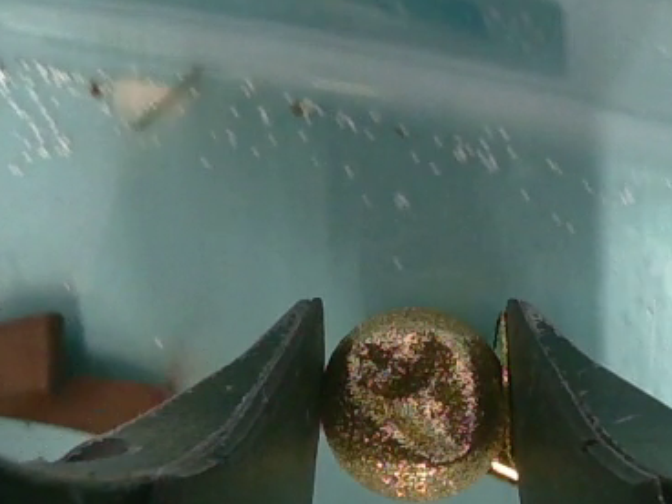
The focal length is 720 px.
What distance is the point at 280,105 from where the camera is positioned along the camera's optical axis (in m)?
0.160

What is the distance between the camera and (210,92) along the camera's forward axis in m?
0.165

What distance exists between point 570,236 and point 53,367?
12.4cm

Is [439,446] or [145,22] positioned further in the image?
[145,22]

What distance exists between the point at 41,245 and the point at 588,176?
0.134 metres

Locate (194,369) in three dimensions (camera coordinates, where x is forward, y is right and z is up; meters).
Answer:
(0.180, -0.034, -0.029)

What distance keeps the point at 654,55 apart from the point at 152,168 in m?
0.115

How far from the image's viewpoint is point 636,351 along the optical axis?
0.147m

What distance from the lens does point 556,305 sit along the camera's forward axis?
0.150 meters

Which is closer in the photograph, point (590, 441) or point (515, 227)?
point (590, 441)

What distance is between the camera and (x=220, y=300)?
175mm

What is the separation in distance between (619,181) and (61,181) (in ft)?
0.432

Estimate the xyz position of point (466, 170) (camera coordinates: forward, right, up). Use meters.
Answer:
(0.150, 0.028, 0.017)

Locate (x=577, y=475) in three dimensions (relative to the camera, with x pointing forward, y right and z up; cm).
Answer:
(6.2, 2.2, -2.0)

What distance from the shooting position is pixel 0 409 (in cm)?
18.6

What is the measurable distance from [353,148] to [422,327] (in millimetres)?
48

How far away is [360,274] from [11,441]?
0.365 feet

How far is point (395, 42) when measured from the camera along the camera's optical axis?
149 millimetres

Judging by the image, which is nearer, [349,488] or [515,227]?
[515,227]

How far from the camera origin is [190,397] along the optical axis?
0.097m

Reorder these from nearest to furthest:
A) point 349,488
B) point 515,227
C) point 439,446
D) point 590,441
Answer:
point 590,441
point 439,446
point 515,227
point 349,488

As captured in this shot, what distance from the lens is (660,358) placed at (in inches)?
5.73

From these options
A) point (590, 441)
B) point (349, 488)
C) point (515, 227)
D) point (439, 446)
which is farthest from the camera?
point (349, 488)
